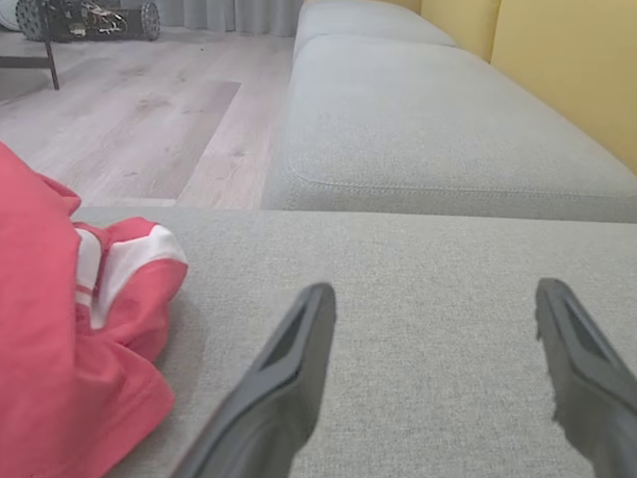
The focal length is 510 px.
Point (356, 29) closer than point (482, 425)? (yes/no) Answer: no
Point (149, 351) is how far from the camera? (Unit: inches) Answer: 11.0 inches
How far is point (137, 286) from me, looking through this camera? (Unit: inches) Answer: 11.4 inches
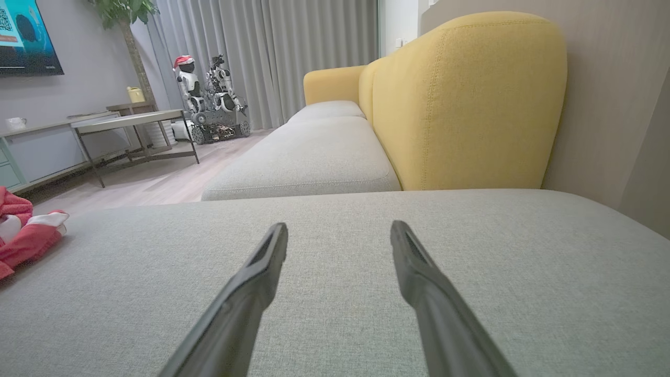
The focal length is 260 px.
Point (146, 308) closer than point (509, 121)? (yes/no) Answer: yes
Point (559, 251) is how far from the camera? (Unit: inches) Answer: 11.1 inches
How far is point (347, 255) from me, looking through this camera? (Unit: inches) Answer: 11.9 inches
